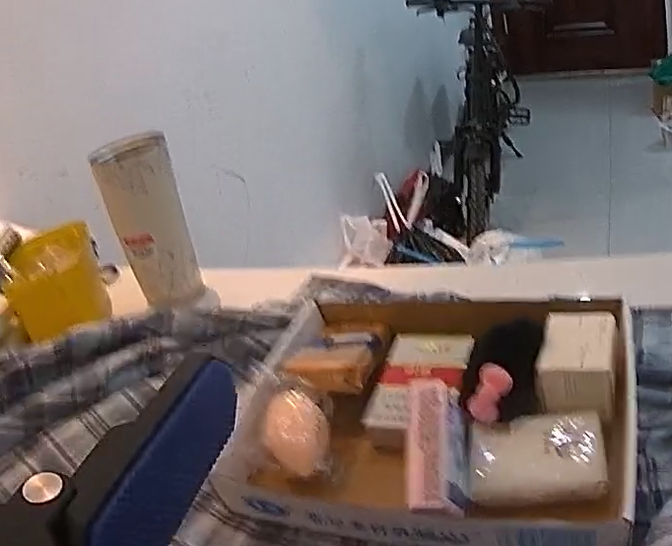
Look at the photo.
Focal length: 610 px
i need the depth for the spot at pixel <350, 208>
6.5 feet.
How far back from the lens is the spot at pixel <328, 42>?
5.9 feet.
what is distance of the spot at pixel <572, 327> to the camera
1.1 feet.
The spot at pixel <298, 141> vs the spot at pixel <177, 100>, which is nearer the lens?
The spot at pixel <177, 100>.
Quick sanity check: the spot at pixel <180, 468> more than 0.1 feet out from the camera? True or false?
True.
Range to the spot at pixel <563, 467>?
1.0 feet.
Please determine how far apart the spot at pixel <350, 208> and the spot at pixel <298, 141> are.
1.2 feet.
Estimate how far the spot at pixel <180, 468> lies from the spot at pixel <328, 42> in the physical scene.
6.1 feet.
